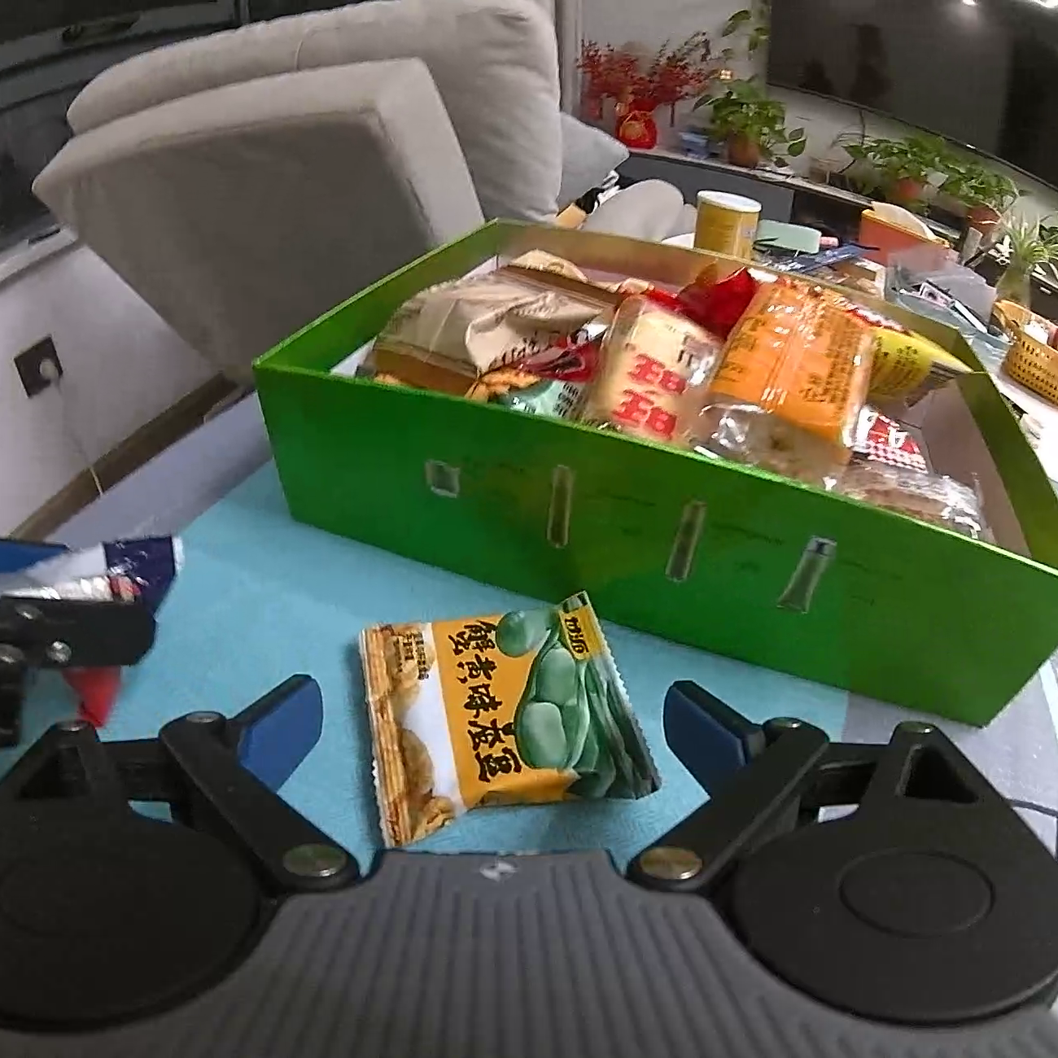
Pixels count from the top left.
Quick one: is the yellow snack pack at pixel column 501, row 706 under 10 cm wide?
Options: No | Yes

Yes

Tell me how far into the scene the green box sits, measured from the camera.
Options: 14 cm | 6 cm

14 cm

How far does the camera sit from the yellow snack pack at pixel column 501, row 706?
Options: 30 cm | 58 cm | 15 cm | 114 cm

15 cm

